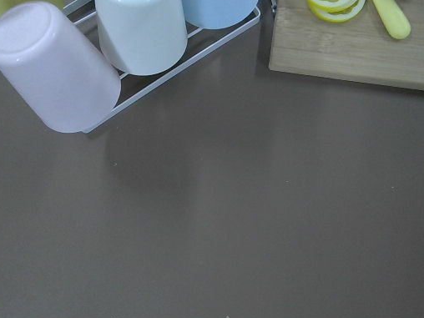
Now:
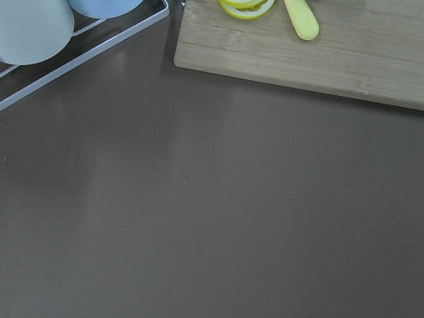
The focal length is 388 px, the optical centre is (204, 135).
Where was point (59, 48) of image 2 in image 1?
[177, 60]
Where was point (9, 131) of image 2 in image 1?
[117, 137]
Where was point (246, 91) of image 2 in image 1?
[339, 91]
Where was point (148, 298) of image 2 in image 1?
[257, 290]
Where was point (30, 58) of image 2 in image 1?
[154, 69]
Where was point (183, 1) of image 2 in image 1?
[273, 8]
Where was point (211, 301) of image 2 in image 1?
[318, 293]
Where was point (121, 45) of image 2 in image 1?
[216, 53]
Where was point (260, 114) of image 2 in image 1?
[354, 112]
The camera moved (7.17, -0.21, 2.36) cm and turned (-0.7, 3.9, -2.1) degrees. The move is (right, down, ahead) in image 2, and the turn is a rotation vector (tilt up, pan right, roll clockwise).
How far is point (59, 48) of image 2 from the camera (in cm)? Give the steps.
Same point in image 1: (177, 60)
Lens distortion: small
Without the rotation = (177, 60) rotated by (0.7, -3.9, 2.1) degrees = (153, 53)
Disparity in x = 153 - 59 = 94 px
Pixels from centre = 153 - 204 = -51 px
Depth = (focal length * move right - pixels from centre * move ahead) / disparity = (388 * 7.17 - (-51) * 2.36) / 94 = (2781.96 - (-120.36)) / 94 = 2902.32 / 94 = 30.9 cm
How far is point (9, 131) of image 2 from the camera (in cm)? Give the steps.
Same point in image 1: (117, 137)
Lens distortion: small
Without the rotation = (117, 137) rotated by (0.7, -3.9, 2.1) degrees = (89, 129)
Disparity in x = 89 - 9 = 80 px
Pixels from centre = 89 - 204 = -115 px
Depth = (focal length * move right - pixels from centre * move ahead) / disparity = (388 * 7.17 - (-115) * 2.36) / 80 = (2781.96 - (-271.4)) / 80 = 3053.36 / 80 = 38.2 cm
